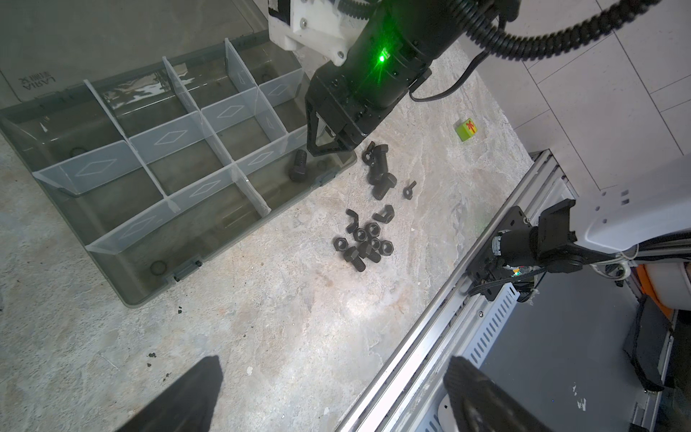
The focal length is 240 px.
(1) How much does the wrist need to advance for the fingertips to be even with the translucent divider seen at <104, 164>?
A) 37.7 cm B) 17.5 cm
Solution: B) 17.5 cm
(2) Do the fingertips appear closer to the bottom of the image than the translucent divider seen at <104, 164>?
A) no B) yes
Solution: B) yes
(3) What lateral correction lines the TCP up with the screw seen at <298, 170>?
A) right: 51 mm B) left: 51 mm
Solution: B) left: 51 mm
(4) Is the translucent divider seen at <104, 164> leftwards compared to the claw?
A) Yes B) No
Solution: A) Yes
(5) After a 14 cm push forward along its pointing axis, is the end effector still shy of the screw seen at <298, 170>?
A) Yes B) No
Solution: A) Yes
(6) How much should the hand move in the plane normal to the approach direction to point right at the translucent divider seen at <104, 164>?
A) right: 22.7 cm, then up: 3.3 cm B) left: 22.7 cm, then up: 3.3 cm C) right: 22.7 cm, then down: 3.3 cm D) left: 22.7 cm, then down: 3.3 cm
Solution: B) left: 22.7 cm, then up: 3.3 cm
